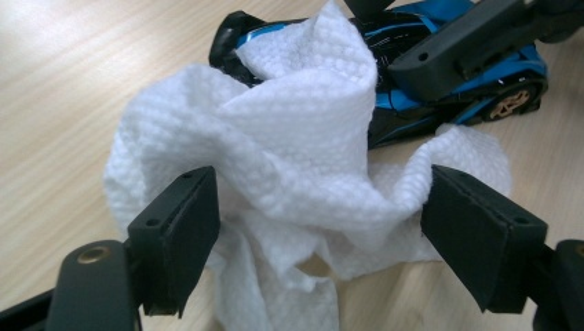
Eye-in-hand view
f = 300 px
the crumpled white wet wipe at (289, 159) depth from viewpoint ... 8.0 centimetres
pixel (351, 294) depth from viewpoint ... 10.1 centimetres
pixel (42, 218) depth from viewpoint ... 11.8 centimetres
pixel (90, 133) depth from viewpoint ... 14.0 centimetres
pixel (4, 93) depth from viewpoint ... 15.4 centimetres
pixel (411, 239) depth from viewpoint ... 9.6 centimetres
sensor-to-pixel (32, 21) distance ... 18.6 centimetres
